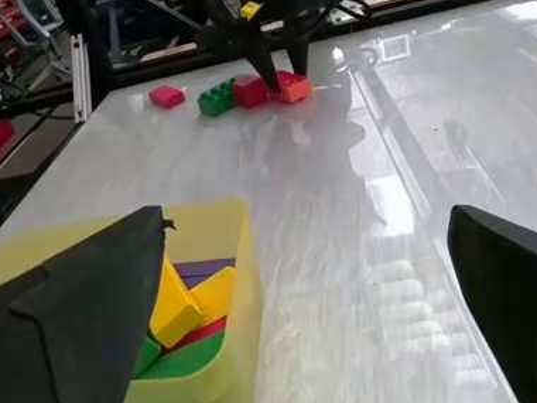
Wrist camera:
Could you work out how far sideways the hand must move to line up with the green block at 190,358, in cm? No need to be exact.
5 centimeters left.
Could you work out how far sideways the hand must move to line up with the yellow tray at 211,235, in cm? No need to be exact.
4 centimeters left.
Distance from the jaw tips to the yellow tray at 211,235 along the approach axis, in cm? No need to be exact.
17 centimeters.
Find the gripper-frame vertical offset from the pointing axis to the yellow tray at 211,235. Measure in cm. No need to be exact.
10 centimeters down.
depth of the green block at 190,358
Measure in cm. No need to be exact.
24 centimeters.
